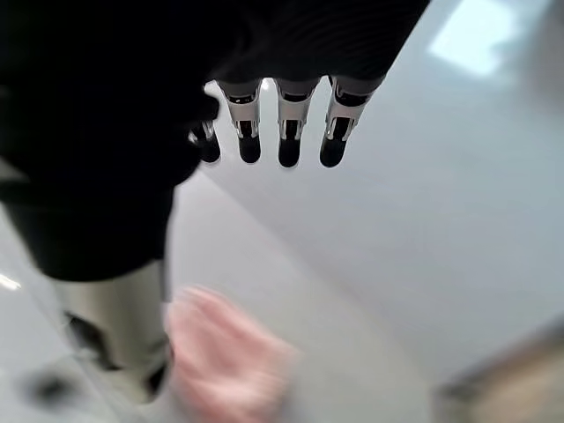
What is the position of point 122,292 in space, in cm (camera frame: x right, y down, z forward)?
(-3.4, 1.6, 6.4)

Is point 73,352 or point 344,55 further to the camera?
point 73,352

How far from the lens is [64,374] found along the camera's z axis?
517 millimetres

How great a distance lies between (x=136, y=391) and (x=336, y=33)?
12.2 cm

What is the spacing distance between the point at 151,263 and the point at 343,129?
0.463 feet

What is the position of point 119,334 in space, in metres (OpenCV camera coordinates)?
(-0.038, 0.028, 0.071)

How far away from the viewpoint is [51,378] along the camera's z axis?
19.66 inches

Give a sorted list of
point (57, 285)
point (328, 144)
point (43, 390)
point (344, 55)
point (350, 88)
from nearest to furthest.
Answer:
point (57, 285) < point (344, 55) < point (350, 88) < point (328, 144) < point (43, 390)

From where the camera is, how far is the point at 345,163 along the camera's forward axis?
3.334 ft

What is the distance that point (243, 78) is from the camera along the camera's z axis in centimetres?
8.4

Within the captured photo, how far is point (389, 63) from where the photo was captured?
0.282ft

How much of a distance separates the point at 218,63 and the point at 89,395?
0.656m

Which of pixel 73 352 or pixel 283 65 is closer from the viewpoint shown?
pixel 283 65

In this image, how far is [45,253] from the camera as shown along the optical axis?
0.055 m

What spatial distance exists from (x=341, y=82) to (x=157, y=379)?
150 mm

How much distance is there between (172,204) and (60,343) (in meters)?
0.668

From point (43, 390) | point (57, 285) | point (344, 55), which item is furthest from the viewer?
point (43, 390)

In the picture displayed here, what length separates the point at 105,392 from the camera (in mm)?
529

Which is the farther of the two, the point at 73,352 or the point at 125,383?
the point at 73,352

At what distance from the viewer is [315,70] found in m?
0.080

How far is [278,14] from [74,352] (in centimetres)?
69.3

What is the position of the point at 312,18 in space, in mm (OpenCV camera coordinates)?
(11, -52, 71)

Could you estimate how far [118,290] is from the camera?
2.50 inches
